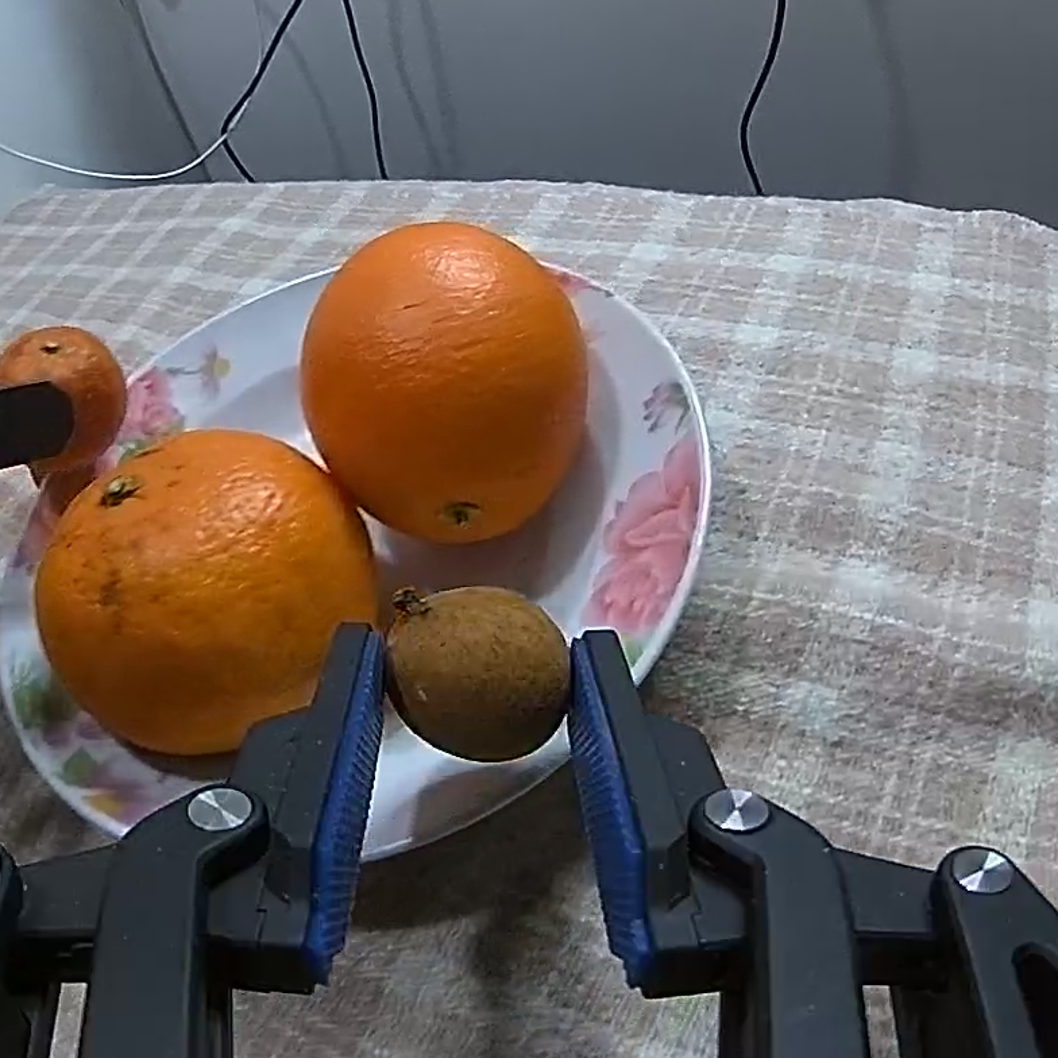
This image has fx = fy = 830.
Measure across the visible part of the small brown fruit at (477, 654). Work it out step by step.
Physical span ≈ 2.6 cm
Edge pixels: (477, 586), (477, 761)
Span in pixels = 761 − 586 = 175 px
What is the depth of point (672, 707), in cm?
16.2
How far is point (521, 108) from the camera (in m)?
0.49
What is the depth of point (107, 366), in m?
0.20
